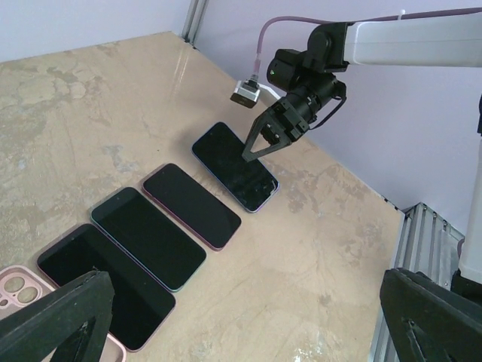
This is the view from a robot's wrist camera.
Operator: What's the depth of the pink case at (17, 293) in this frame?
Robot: ~28.6 centimetres.
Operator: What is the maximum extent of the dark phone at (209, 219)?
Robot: ~14.5 centimetres.
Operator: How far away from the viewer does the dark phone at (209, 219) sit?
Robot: ~42.7 centimetres.
